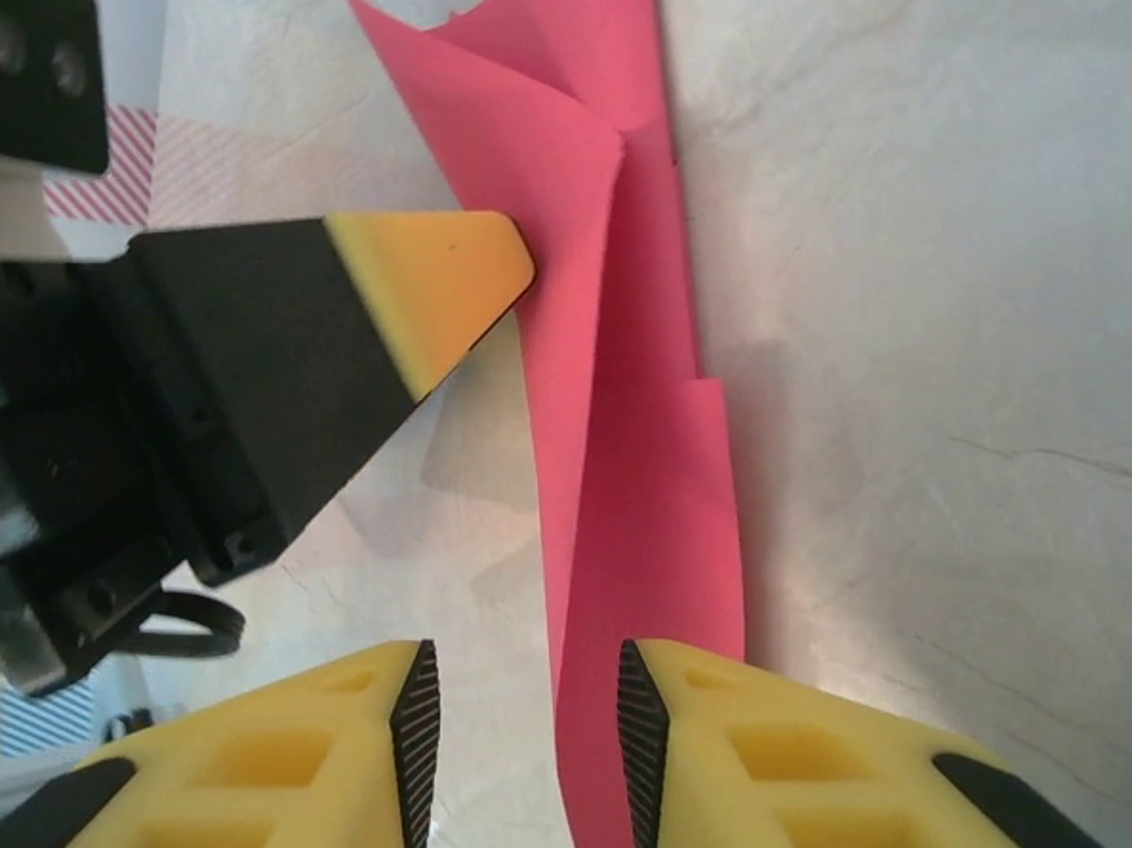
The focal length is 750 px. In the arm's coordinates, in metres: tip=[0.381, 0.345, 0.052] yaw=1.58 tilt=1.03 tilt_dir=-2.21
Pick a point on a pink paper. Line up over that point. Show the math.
Pink paper: pixel (534, 92)
Going straight down, the gripper lands at: (719, 633)
Error right in the image ≈ -0.031 m
Error up in the image ≈ 0.096 m
Image right, in the arm's axes = (cos(yaw), sin(yaw)) = (cos(1.58), sin(1.58)) = (-0.009, 1.000)
Image up, in the arm's axes = (-sin(yaw), cos(yaw)) = (-1.000, -0.009)
Move = error right × image right + error up × image up = -0.031 × (-0.009, 1.000) + 0.096 × (-1.000, -0.009) = (-0.096, -0.032) m
New position = tip + move = (0.381, 0.345) + (-0.096, -0.032) = (0.285, 0.313) m
Length of the move = √((-0.096)² + (-0.032)²) = 0.101 m
Lined up already (within 0.02 m)? 0.101 ≥ 0.02, so no
